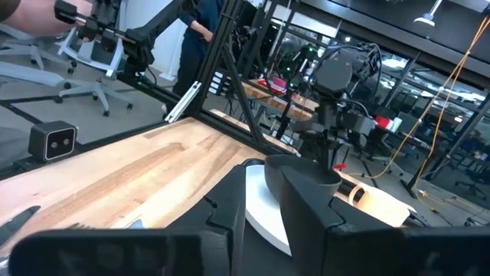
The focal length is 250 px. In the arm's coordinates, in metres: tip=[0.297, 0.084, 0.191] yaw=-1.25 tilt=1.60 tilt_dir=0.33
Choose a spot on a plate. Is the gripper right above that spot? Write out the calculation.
Plate: pixel (256, 207)
Where the gripper would land: below the image
Error right in the image ≈ 0.079 m
Error up in the image ≈ 0.272 m
Image right, in the arm's axes = (cos(yaw), sin(yaw)) = (cos(-1.25), sin(-1.25)) = (0.315, -0.949)
Image up, in the arm's axes = (-sin(yaw), cos(yaw)) = (0.949, 0.315)
Move = error right · image right + error up · image up = 0.079 · (0.315, -0.949) + 0.272 · (0.949, 0.315) = (0.283, 0.011) m
Target = tip + move = (0.297, 0.084) + (0.283, 0.011) = (0.580, 0.095) m
Length of the move = √(0.283² + 0.011²) = 0.283 m
Lined up (within 0.02 m)? 0.283 ≥ 0.02, so no
